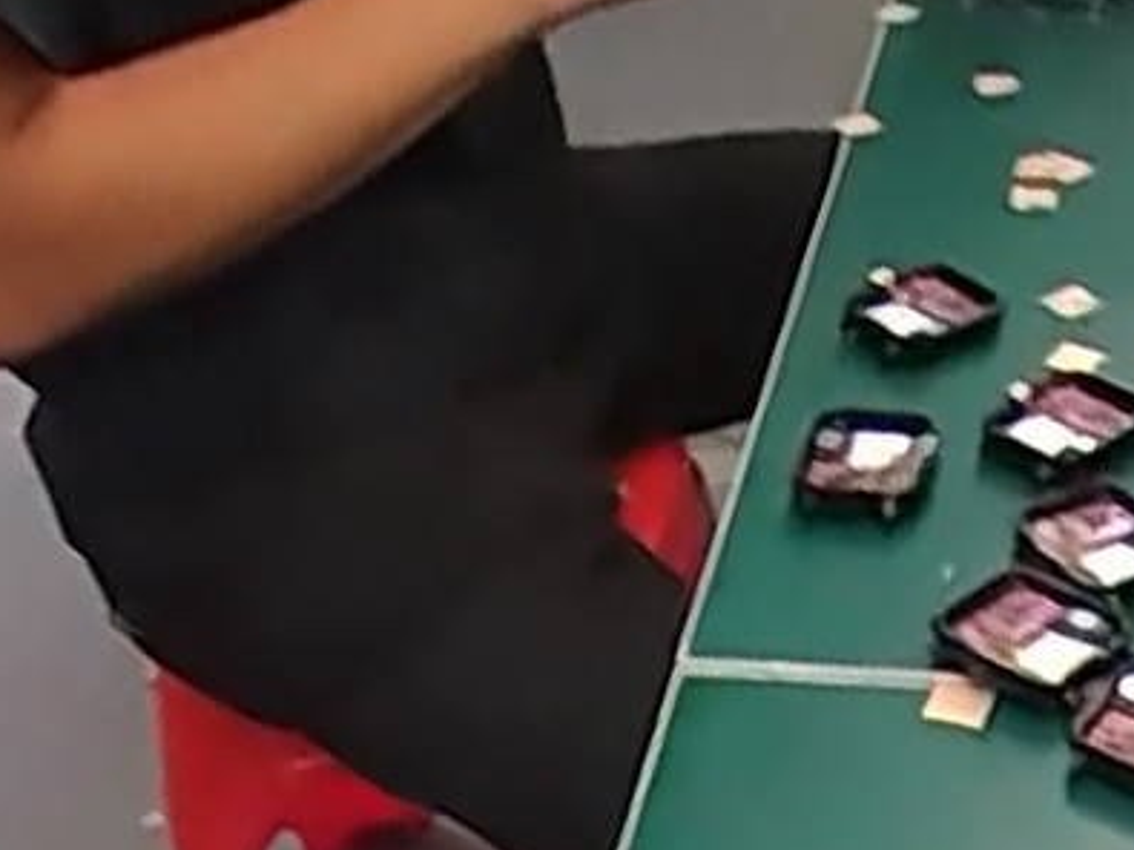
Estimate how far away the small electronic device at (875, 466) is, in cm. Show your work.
Endpoints: (797, 466), (937, 466)
True size ≈ 4.0 cm
Apparent size = 937 - 797 = 140 px
Focal length ≈ 2040 px
Distance = focal length * true size / apparent size = 2040 * 4.0 / 140 = 58.3 cm
